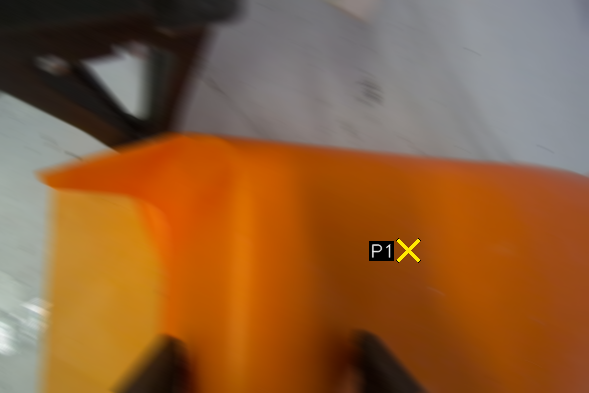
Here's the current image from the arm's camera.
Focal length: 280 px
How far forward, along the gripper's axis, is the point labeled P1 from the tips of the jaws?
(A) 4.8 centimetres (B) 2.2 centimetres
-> (B) 2.2 centimetres
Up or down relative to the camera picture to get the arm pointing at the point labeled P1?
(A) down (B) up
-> (B) up
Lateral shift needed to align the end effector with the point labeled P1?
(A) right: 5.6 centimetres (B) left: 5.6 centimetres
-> (A) right: 5.6 centimetres
